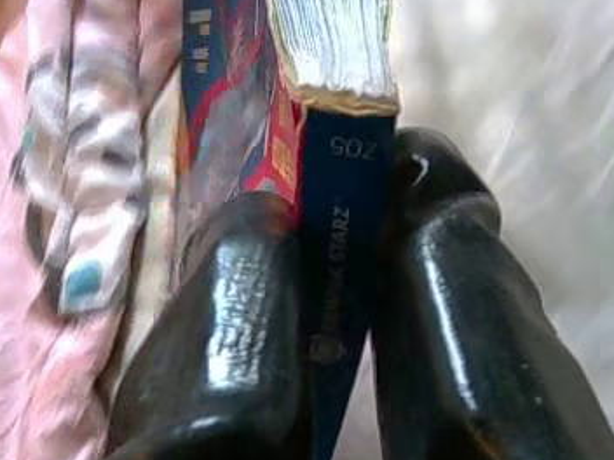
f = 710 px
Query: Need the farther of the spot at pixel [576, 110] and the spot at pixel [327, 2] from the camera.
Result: The spot at pixel [576, 110]
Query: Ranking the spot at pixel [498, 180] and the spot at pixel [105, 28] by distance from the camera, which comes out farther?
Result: The spot at pixel [105, 28]
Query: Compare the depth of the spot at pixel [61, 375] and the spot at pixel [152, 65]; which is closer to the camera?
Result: The spot at pixel [61, 375]
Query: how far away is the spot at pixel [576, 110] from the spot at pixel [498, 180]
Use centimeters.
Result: About 3.5 centimeters
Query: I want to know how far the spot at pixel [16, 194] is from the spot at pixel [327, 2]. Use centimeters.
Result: About 40.7 centimeters
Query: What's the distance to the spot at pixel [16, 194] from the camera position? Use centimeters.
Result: About 45.3 centimeters
